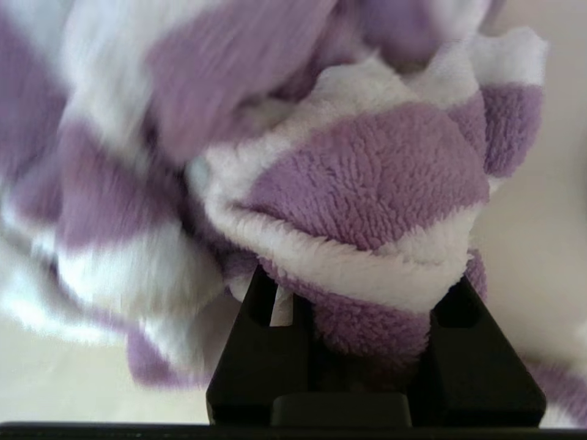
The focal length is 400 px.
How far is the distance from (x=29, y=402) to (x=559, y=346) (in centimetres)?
20.9

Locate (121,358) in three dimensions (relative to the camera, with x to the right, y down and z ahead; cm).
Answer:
(-6.9, 5.6, 16.3)

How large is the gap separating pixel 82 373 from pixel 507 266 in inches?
6.75

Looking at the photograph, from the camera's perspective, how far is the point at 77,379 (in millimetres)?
159

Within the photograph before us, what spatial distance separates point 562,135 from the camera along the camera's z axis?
13.2 centimetres

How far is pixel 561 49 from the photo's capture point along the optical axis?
12.4 cm

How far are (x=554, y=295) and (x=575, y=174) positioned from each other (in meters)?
0.047

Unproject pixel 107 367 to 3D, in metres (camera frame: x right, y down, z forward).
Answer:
(-0.075, 0.059, 0.161)

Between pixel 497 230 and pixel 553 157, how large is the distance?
3.1 centimetres

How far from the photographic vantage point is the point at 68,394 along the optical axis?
159 mm

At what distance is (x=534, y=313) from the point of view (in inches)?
5.89

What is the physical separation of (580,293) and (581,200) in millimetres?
37

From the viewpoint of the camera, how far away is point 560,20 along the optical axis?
122 mm

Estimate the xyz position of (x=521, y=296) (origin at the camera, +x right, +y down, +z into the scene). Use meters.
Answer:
(0.089, 0.030, 0.149)

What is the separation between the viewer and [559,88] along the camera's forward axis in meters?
0.128

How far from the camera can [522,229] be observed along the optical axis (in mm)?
142

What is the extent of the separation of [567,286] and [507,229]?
3.3 cm

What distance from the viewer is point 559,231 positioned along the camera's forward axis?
140 millimetres
